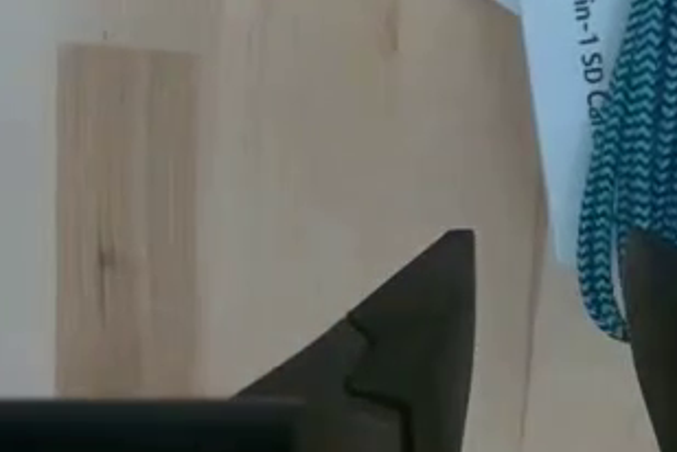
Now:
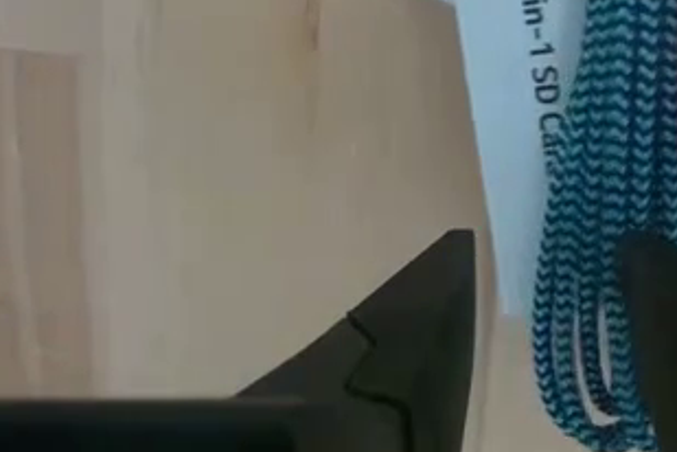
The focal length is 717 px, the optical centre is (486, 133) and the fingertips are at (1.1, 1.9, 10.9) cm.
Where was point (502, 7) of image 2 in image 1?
[557, 7]
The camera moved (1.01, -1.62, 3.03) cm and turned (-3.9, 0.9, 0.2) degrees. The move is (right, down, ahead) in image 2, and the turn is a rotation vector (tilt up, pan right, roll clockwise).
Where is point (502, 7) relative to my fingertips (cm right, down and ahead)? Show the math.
Same point in image 1: (557, 7)
Lens distortion: small
Corrected for the turn = (557, 7) rotated by (3.9, -0.9, -0.2) degrees = (546, -44)
Shift in y = -44 − 7 = -51 px
Pixels from centre = -44 − 133 = -177 px
Depth = (focal length × move down − pixels from centre × move ahead) / shift = (717 × (-1.62) − (-177) × 3.03) / (-51) = (-1161.54 − (-536.31)) / (-51) = -625.23 / (-51) = 12.3 cm
Right of the camera = (x − centre x) × depth / focal length = (502 − 486) × 12.3 / 717 = 0.3 cm
Down from the camera = (y − centre y) × depth / focal length = (7 − 133) × 12.3 / 717 = -2.2 cm
From the fingertips = (right, down, depth) − fingertips = (0.3, -2.2, 12.3) − (1.1, 1.9, 10.9) = (-0.8, -4.1, 1.4) cm
Is that point where the fingertips would close? no
